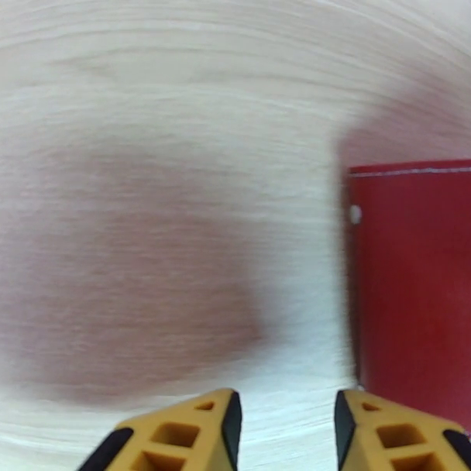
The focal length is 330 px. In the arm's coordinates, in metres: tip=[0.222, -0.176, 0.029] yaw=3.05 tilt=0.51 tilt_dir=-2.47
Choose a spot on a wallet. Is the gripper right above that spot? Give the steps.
Wallet: at (466, 245)
Where the gripper would land: (263, 366)
Error right in the image: about 0.046 m
Error up in the image: about 0.047 m
Image right, in the arm's axes = (cos(yaw), sin(yaw)) = (cos(3.05), sin(3.05)) = (-0.996, 0.091)
Image up, in the arm's axes = (-sin(yaw), cos(yaw)) = (-0.091, -0.996)
Move = error right * image right + error up * image up = 0.046 * (-0.996, 0.091) + 0.047 * (-0.091, -0.996) = (-0.050, -0.043) m
Goal = tip + move = (0.222, -0.176) + (-0.050, -0.043) = (0.172, -0.219) m
Length of the move = sqrt((-0.050)^2 + (-0.043)^2) = 0.066 m
Lined up (within 0.02 m)? 0.066 >= 0.02, so no
